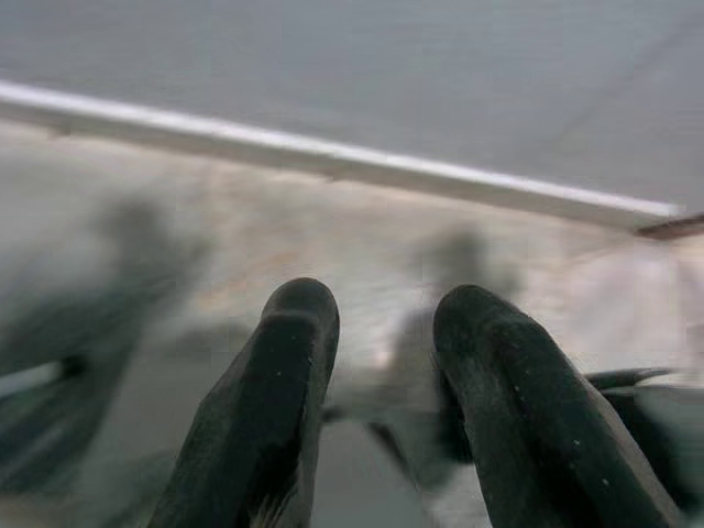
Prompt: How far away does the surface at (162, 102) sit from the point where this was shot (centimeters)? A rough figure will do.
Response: Around 53cm.

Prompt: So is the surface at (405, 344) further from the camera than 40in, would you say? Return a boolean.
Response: False

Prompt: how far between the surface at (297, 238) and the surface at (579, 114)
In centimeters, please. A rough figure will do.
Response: Around 39cm.

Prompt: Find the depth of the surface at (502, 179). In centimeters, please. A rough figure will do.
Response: Around 62cm.

